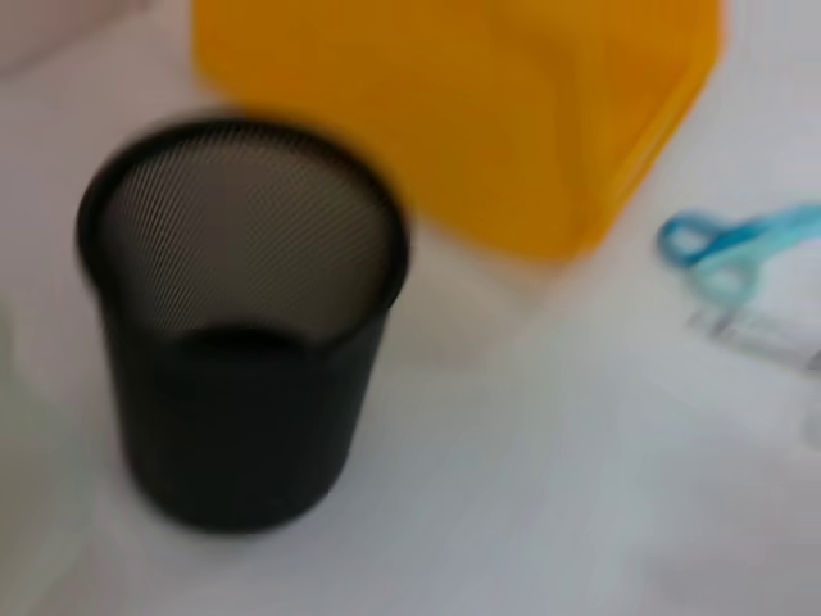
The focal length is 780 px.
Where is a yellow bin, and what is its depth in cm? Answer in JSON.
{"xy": [515, 118], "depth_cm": 28.6}
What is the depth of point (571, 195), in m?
0.295
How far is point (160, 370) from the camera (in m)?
0.187
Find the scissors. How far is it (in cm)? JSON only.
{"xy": [725, 266], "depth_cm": 37.1}
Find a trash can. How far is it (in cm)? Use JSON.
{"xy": [244, 247], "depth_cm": 24.9}
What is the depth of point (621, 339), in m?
0.337
